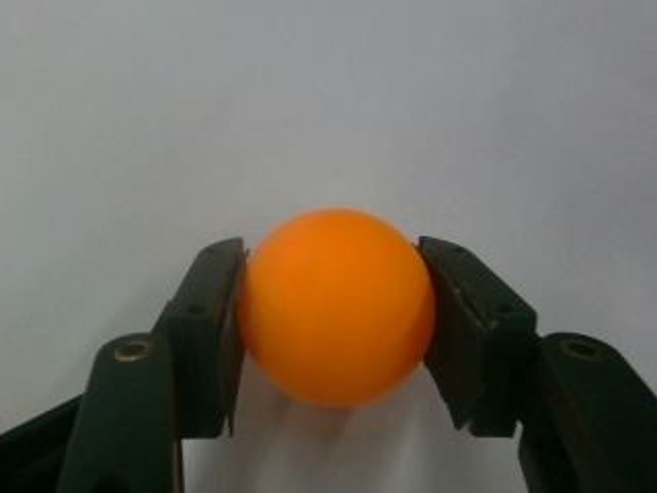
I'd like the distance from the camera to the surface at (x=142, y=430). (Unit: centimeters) 5.0
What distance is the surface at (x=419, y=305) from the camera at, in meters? 0.075
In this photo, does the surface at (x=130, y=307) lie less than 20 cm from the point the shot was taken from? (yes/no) Yes
